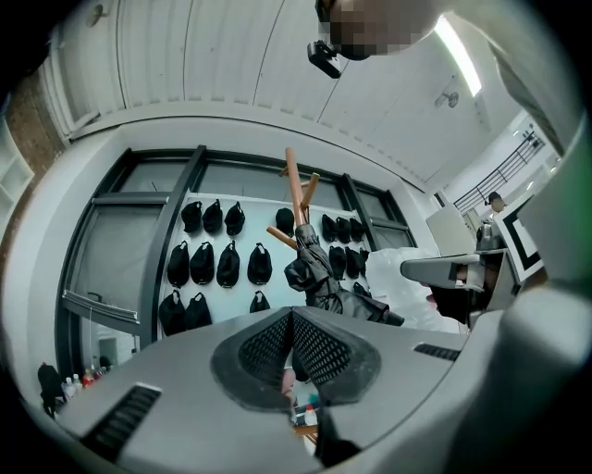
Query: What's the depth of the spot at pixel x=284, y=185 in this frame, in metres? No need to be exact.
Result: About 1.39 m from the camera.
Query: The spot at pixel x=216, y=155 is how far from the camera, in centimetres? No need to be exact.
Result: It's about 117 cm away.
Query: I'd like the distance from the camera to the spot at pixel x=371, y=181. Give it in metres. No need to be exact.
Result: I'd estimate 1.76 m.
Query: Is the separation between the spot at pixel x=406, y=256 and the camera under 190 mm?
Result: Nope
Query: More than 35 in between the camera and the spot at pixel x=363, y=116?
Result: Yep
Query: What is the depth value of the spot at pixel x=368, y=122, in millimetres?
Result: 1272 mm from the camera.
